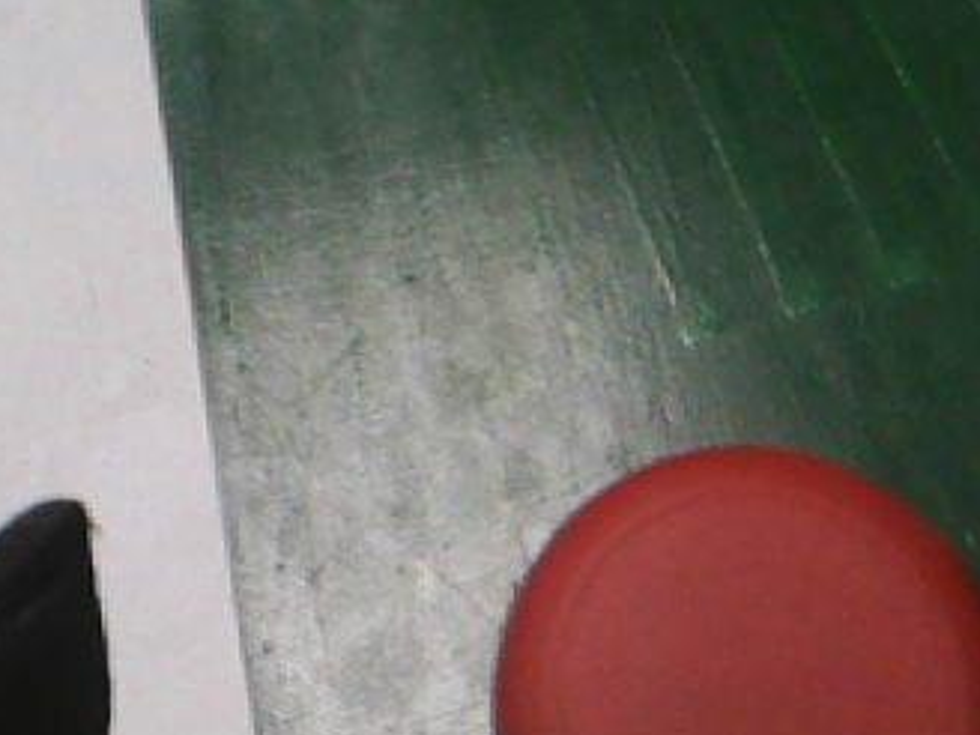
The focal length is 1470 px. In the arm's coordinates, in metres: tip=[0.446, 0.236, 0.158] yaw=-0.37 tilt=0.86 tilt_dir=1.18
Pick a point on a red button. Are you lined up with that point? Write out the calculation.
Red button: pixel (760, 694)
Going straight down, the gripper lands at: (584, 600)
Error right in the picture ~ 0.013 m
Error up in the picture ~ -0.009 m
Picture right, in the arm's axes = (cos(yaw), sin(yaw)) = (cos(-0.37), sin(-0.37)) = (0.932, -0.362)
Picture up, in the arm's axes = (-sin(yaw), cos(yaw)) = (0.362, 0.932)
Move = error right * picture right + error up * picture up = 0.013 * (0.932, -0.362) + (-0.009) * (0.362, 0.932) = (0.009, -0.013) m
Target = tip + move = (0.446, 0.236) + (0.009, -0.013) = (0.455, 0.223) m
Distance to move = sqrt(0.009**2 + (-0.013)**2) = 0.016 m
Lined up (within 0.02 m)? 0.016 < 0.02, so yes
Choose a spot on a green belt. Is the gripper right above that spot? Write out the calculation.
Green belt: pixel (587, 112)
Going straight down, the gripper lands at: (584, 600)
Error right in the picture ~ 0.003 m
Error up in the picture ~ 0.086 m
Picture right, in the arm's axes = (cos(yaw), sin(yaw)) = (cos(-0.37), sin(-0.37)) = (0.932, -0.362)
Picture up, in the arm's axes = (-sin(yaw), cos(yaw)) = (0.362, 0.932)
Move = error right * picture right + error up * picture up = 0.003 * (0.932, -0.362) + 0.086 * (0.362, 0.932) = (0.034, 0.079) m
Target = tip + move = (0.446, 0.236) + (0.034, 0.079) = (0.480, 0.315) m
Distance to move = sqrt(0.034**2 + 0.079**2) = 0.086 m
Lined up (within 0.02 m)? 0.086 >= 0.02, so no
